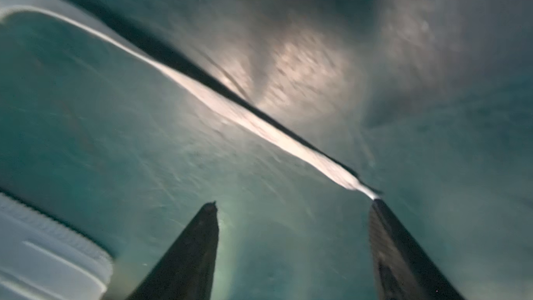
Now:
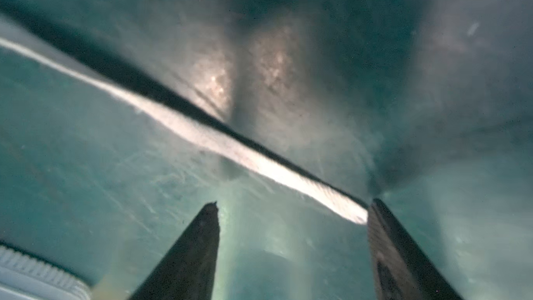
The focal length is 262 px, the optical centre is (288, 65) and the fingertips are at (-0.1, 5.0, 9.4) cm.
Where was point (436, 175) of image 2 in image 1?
[410, 146]
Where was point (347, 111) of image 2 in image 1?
[339, 90]
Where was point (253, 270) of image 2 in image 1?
[259, 241]
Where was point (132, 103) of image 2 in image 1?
[174, 81]
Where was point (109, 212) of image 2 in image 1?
[141, 180]
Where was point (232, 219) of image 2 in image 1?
[244, 187]
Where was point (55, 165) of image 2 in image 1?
[103, 134]
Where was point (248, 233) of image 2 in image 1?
[256, 201]
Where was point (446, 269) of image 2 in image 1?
[427, 238]
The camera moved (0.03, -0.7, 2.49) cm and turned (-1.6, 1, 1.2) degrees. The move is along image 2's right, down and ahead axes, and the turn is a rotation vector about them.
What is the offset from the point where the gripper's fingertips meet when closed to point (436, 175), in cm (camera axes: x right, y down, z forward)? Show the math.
Same point in image 1: (410, 146)
Lens distortion: small
Corrected for the turn = (410, 146) rotated by (1.6, -1, -1.2) degrees = (405, 135)
Parallax in y = 135 - 175 = -40 px
Pixels from centre = 135 - 65 = 70 px
Depth = (focal length * move down - pixels from centre * move ahead) / parallax = (262 * (-0.7) - 70 * 2.49) / (-40) = (-183.4 - 174.3) / (-40) = -357.7 / (-40) = 8.9 cm
Right of the camera ≈ 5.1 cm
Down from the camera ≈ 3.5 cm
Offset = (right, down, depth) - fingertips = (5.1, 3.5, 8.9) - (-0.1, 5.0, 9.4) = (5.2, -1.5, -0.5) cm
Between the fingers? no
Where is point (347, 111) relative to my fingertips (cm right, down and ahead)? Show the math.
Same point in image 1: (339, 90)
Lens distortion: small
Corrected for the turn = (339, 90) rotated by (1.6, -1, -1.2) degrees = (335, 82)
Parallax in y = 82 - 111 = -29 px
Pixels from centre = 82 - 65 = 17 px
Depth = (focal length * move down - pixels from centre * move ahead) / parallax = (262 * (-0.7) - 17 * 2.49) / (-29) = (-183.4 - 42.33) / (-29) = -225.73 / (-29) = 7.8 cm
Right of the camera = (x - centre x) * depth / focal length = (347 - 288) * 7.8 / 262 = 1.8 cm
Down from the camera = (y - centre y) * depth / focal length = (111 - 65) * 7.8 / 262 = 1.4 cm
Offset = (right, down, depth) - fingertips = (1.8, 1.4, 7.8) - (-0.1, 5.0, 9.4) = (1.9, -3.6, -1.6) cm
Between the fingers? no
